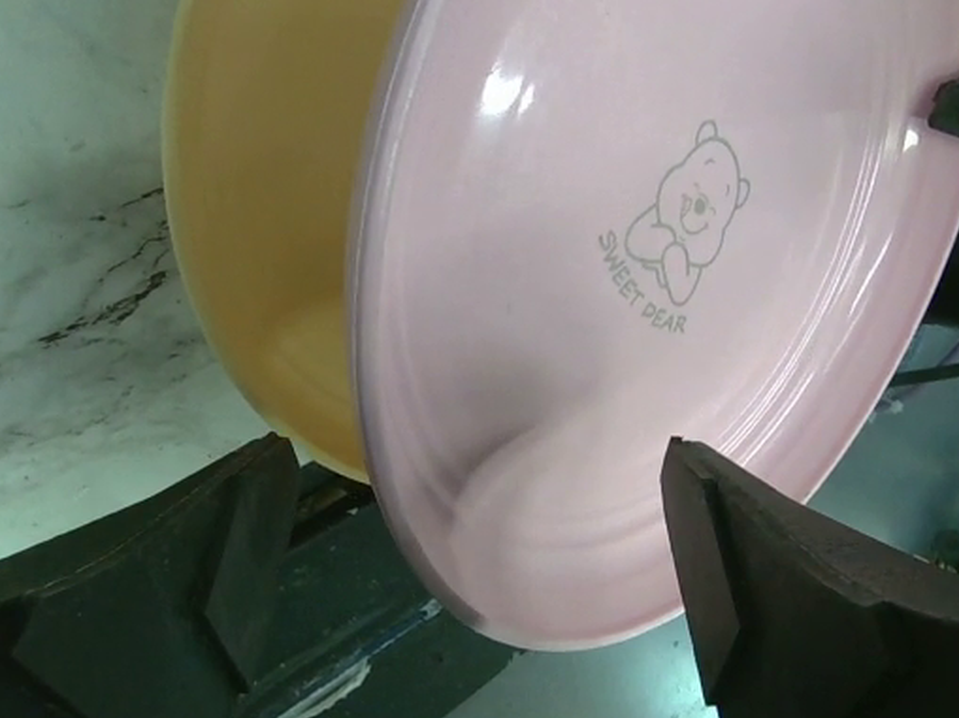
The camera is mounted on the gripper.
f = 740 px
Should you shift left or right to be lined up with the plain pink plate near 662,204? Right.
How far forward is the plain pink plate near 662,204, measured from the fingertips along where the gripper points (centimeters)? Approximately 4.9 centimeters.
